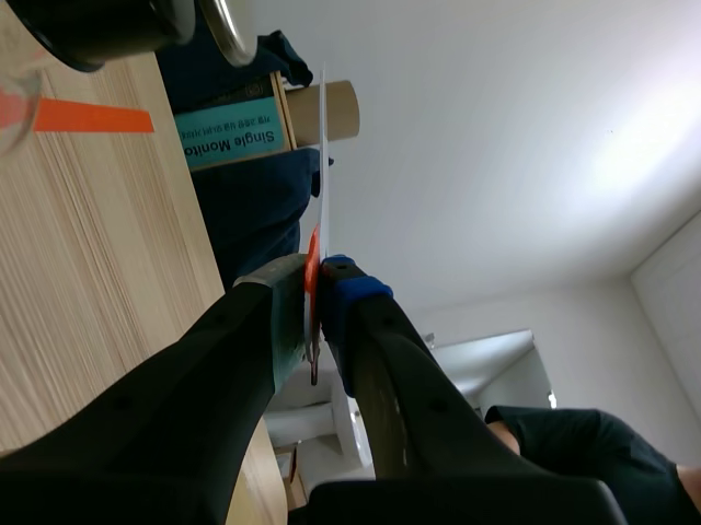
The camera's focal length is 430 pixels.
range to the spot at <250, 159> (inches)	21.3
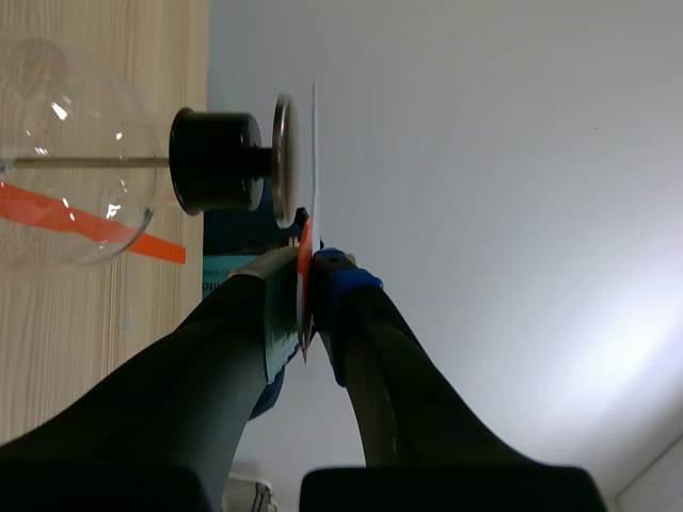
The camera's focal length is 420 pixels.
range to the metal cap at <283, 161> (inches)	5.7
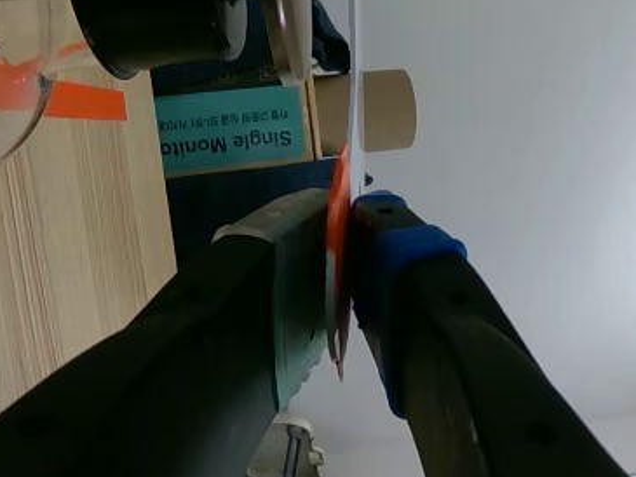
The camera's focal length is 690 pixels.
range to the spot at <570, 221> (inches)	55.9
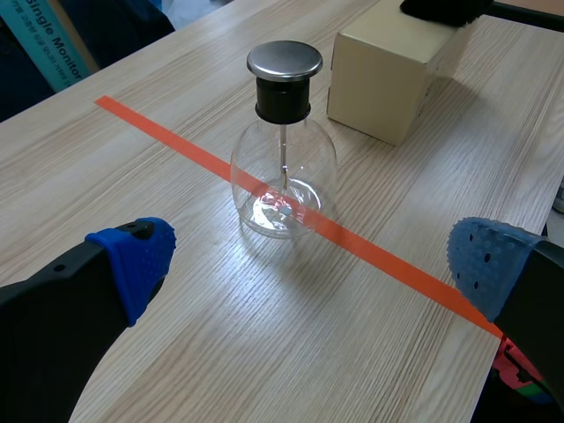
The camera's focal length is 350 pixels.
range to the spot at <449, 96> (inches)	17.7
